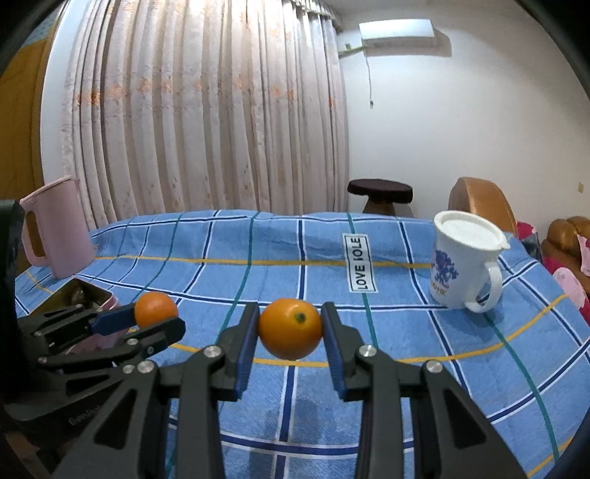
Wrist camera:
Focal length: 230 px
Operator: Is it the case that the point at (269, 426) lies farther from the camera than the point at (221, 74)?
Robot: No.
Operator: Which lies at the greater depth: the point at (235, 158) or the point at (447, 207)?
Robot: point at (447, 207)
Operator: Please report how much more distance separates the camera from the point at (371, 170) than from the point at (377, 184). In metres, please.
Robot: 0.37
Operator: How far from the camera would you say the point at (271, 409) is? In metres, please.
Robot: 0.14
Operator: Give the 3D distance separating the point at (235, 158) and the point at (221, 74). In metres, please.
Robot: 0.59
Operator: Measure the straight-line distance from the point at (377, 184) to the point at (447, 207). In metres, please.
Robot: 0.86
